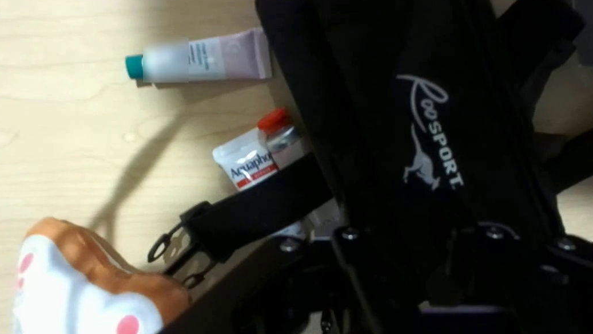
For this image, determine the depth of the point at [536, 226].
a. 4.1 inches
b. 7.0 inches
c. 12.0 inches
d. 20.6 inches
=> b
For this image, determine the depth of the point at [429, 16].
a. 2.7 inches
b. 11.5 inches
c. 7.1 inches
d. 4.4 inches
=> c
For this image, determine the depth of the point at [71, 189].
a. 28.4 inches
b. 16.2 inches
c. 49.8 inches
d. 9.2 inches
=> d
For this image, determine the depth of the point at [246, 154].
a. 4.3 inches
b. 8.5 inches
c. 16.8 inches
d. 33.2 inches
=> b
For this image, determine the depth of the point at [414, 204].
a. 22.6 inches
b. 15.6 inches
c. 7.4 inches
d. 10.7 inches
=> c
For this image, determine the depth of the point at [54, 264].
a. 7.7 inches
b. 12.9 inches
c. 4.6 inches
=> a
